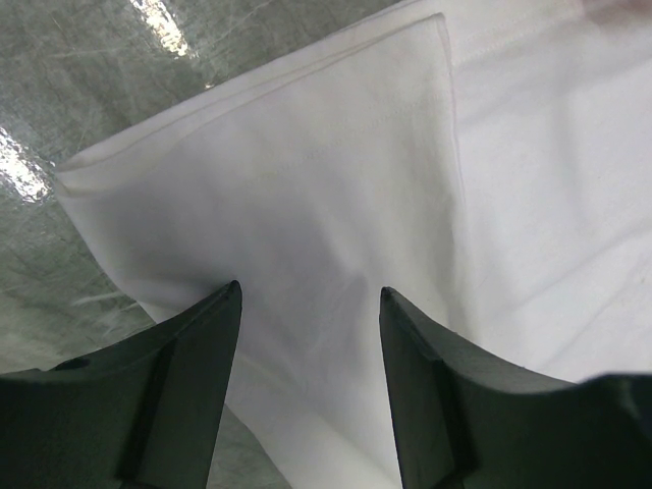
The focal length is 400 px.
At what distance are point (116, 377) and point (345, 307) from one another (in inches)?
4.67

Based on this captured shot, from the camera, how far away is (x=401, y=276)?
0.592 ft

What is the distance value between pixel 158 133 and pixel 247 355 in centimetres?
9.2

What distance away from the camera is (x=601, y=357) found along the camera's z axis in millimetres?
270

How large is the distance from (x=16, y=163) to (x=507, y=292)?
21.6 cm

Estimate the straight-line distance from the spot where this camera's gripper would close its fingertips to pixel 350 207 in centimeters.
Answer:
3.9

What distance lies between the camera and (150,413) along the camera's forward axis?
0.076 meters

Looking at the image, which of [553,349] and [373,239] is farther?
[553,349]

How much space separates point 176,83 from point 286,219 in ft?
0.191

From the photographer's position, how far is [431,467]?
7.8 centimetres

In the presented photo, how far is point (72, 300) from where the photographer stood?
5.22 inches

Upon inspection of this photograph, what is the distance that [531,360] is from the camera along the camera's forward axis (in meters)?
0.240

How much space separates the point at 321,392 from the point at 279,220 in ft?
0.288

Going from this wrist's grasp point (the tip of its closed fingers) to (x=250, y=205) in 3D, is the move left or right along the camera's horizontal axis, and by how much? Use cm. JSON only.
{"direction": "left", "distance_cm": 2.1}

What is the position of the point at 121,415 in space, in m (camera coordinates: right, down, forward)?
(-0.034, 0.028, 0.066)

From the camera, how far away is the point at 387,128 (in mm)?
153

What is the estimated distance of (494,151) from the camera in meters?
0.176

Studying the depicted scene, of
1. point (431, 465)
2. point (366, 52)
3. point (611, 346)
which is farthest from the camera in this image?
point (611, 346)

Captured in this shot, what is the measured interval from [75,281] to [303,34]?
0.111 metres

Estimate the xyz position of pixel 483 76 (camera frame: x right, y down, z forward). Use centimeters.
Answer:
(6.5, -6.9, 16.1)

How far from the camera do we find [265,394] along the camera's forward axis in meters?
0.175

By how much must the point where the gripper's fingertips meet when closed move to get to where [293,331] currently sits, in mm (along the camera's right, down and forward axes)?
(-7, 18, 20)

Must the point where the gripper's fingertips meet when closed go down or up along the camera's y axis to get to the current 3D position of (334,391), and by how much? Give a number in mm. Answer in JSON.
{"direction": "down", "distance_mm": 51}

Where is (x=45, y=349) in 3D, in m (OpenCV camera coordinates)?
(-0.095, 0.035, 0.135)

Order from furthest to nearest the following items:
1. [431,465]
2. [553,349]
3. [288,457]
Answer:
[553,349] > [288,457] > [431,465]

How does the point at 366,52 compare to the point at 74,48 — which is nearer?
the point at 74,48

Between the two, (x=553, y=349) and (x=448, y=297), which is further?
(x=553, y=349)
